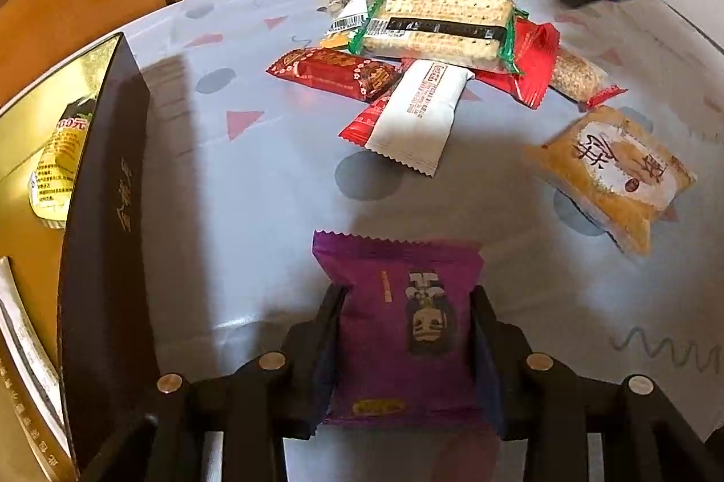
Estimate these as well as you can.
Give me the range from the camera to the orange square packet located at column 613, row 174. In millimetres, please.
132 millimeters
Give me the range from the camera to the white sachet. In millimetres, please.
169 millimeters
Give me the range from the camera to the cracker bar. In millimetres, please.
186 millimeters
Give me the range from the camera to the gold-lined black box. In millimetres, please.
101 millimeters
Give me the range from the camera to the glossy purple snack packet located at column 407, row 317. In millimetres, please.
96 millimeters
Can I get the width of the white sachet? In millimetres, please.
34 millimeters
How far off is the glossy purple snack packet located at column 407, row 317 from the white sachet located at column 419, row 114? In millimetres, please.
105 millimeters
